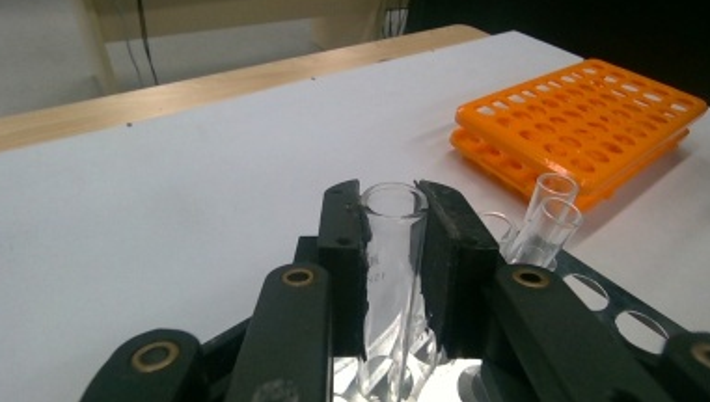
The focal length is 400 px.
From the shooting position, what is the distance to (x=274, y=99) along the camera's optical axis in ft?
1.368

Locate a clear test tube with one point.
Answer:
(392, 267)

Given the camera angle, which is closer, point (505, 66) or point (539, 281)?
point (539, 281)

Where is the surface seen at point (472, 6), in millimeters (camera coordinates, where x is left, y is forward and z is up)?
(-411, 1430, 682)

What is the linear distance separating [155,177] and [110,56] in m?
1.336

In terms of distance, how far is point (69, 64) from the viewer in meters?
1.925

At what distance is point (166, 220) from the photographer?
272 millimetres

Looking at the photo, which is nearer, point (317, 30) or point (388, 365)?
point (388, 365)

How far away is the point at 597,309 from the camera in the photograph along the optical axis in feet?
0.528

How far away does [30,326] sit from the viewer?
204mm

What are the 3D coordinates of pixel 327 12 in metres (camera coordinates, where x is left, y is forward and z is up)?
(0.120, 1.737, 0.810)

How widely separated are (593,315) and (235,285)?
208 millimetres

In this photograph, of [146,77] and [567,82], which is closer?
[567,82]

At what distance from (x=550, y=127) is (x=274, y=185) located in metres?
0.226

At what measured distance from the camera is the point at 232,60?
1.972 meters

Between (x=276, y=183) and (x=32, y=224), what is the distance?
0.163 m

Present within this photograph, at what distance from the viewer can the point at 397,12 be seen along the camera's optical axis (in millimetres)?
1847

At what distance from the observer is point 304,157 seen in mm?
345
